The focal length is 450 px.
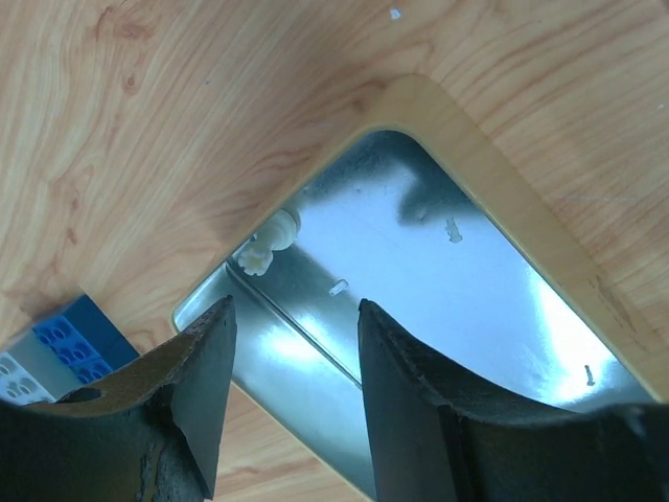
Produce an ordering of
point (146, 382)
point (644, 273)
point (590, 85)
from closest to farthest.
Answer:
point (146, 382) < point (590, 85) < point (644, 273)

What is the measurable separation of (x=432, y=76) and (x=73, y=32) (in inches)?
5.23

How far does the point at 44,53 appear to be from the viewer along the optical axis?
0.17 m

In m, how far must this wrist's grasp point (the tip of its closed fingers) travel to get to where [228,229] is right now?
0.06

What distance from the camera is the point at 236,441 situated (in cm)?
28.4

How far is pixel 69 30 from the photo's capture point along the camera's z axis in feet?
0.53

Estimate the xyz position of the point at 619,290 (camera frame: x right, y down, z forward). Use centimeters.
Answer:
(9.8, 1.4, 16.2)

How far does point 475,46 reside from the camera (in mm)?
134

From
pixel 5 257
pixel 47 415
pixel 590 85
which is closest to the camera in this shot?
pixel 47 415

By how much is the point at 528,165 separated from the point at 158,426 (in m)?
0.13

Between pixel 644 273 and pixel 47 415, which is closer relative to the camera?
pixel 47 415

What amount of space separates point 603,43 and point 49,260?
26.3 cm

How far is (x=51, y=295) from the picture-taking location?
255 millimetres

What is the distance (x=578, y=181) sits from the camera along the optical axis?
14.7 centimetres

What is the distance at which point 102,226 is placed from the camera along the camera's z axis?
0.699ft

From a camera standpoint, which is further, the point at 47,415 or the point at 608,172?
the point at 608,172

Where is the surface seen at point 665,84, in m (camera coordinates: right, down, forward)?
(0.088, -0.045, 0.128)

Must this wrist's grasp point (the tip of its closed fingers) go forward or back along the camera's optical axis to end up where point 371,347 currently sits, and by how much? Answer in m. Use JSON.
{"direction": "back", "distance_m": 0.027}

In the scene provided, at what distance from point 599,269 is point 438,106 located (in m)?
0.08

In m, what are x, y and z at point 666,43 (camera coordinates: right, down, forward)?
(0.085, -0.054, 0.123)

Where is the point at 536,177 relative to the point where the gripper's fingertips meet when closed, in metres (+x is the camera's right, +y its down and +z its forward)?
(0.077, -0.042, 0.000)

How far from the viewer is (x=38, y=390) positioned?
0.790 feet

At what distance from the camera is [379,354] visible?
110 millimetres

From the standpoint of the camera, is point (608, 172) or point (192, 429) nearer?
point (192, 429)

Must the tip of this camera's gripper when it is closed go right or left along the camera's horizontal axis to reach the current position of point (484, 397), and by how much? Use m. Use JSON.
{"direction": "right", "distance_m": 0.037}

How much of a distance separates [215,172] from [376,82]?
0.240ft
